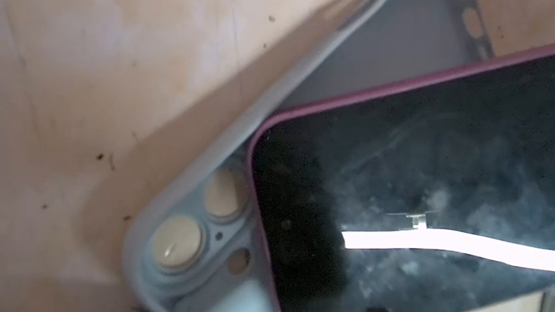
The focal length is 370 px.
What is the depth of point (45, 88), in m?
0.082
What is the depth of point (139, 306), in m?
0.096
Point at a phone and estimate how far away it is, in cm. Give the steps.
Pixel: (458, 189)
Edge pixels: (483, 62), (540, 290)
Apparent span = sqrt((540 - 483)^2 + (290 - 62)^2) = 235 px
Real span: about 7.0 cm
Distance = focal length * real span / apparent span = 370 * 7.0 / 235 = 11.0 cm
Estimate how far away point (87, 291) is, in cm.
9.0
